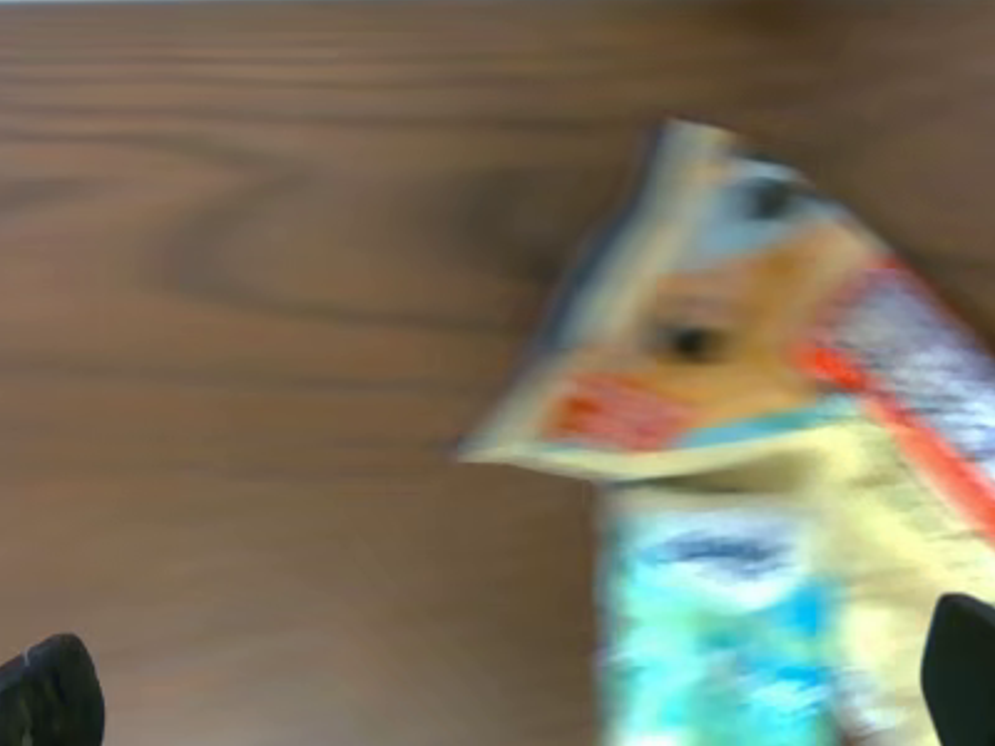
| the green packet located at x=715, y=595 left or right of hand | right |
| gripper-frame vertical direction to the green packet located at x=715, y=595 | down |
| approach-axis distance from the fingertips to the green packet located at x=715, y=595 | 4.8 in |
